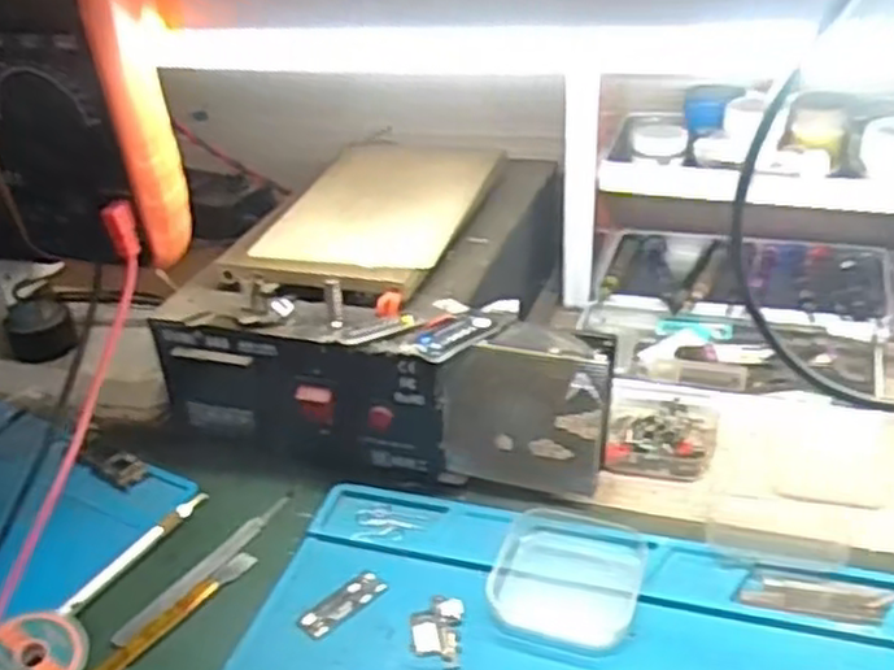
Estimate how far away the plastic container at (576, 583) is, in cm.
41.3
